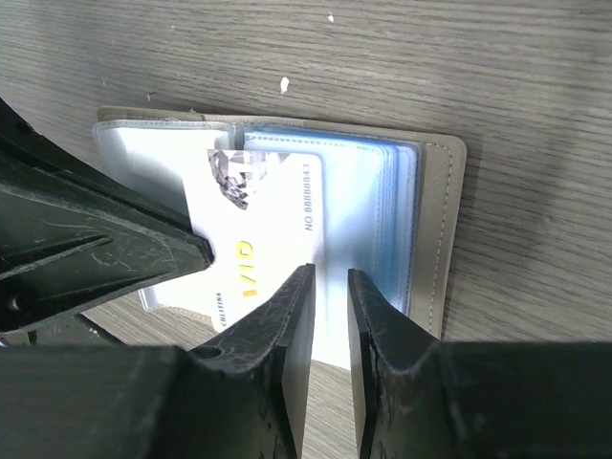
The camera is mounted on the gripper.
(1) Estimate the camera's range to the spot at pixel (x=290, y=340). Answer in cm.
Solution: 8.8
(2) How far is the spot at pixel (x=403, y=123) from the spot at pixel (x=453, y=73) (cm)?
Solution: 2.2
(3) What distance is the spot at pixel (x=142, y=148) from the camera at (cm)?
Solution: 17.1
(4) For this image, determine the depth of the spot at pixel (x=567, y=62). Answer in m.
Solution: 0.102
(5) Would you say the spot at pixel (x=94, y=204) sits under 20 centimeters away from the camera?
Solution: yes
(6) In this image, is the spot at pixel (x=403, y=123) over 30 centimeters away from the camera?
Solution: no
